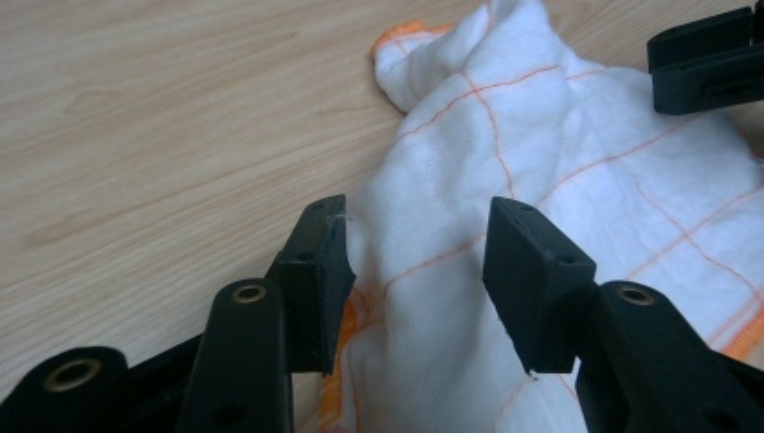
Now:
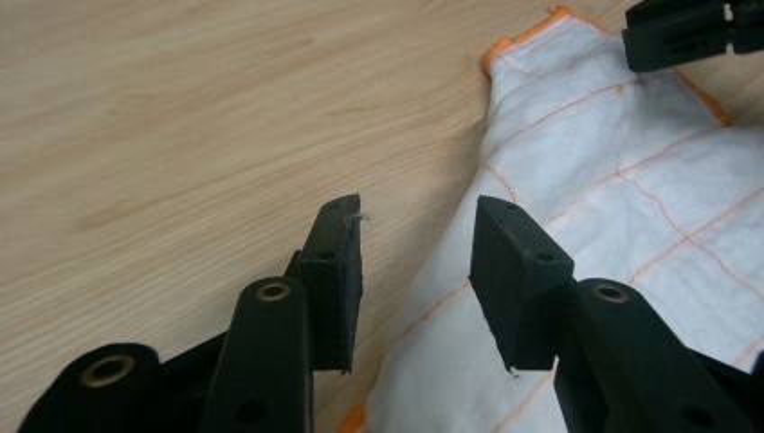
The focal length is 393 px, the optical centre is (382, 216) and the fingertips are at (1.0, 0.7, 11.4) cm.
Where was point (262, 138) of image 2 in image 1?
[242, 139]
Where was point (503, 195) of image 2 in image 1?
[510, 196]
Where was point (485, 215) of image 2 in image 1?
[500, 217]
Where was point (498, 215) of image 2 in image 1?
[514, 217]
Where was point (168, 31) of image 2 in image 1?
[135, 21]
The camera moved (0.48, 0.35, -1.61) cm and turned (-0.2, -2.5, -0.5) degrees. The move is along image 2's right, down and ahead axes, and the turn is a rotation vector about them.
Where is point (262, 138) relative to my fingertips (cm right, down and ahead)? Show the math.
Same point in image 1: (242, 139)
Lens distortion: small
Without the rotation = (242, 139) rotated by (0.2, 2.5, 0.5) degrees = (262, 138)
Parallax in x = 262 - 262 = 0 px, too small to triangulate
Depth ≈ 18.4 cm
Right of the camera = (x - centre x) * depth / focal length = (262 - 382) * 18.4 / 393 = -5.6 cm
Down from the camera = (y - centre y) * depth / focal length = (138 - 216) * 18.4 / 393 = -3.7 cm
From the fingertips = (right, down, depth) - fingertips = (-5.6, -3.7, 18.4) - (1.0, 0.7, 11.4) = (-6.6, -4.4, 7.0) cm
Between the fingers? no
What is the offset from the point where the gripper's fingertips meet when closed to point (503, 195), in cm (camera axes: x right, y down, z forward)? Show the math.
Same point in image 1: (510, 196)
Lens distortion: small
Without the rotation = (510, 196) rotated by (0.2, 2.5, 0.5) degrees = (529, 196)
Parallax in x = 529 - 503 = 26 px
Pixels from centre = 529 - 382 = 147 px
Depth = (focal length * move right - pixels from centre * move ahead) / parallax = (393 * 0.48 - 147 * (-1.61)) / 26 = (188.64 - (-236.67)) / 26 = 425.31 / 26 = 16.4 cm
Right of the camera = (x - centre x) * depth / focal length = (503 - 382) * 16.4 / 393 = 5.0 cm
Down from the camera = (y - centre y) * depth / focal length = (195 - 216) * 16.4 / 393 = -0.9 cm
From the fingertips = (right, down, depth) - fingertips = (5.0, -0.9, 16.4) - (1.0, 0.7, 11.4) = (4.0, -1.6, 5.0) cm
Between the fingers? no
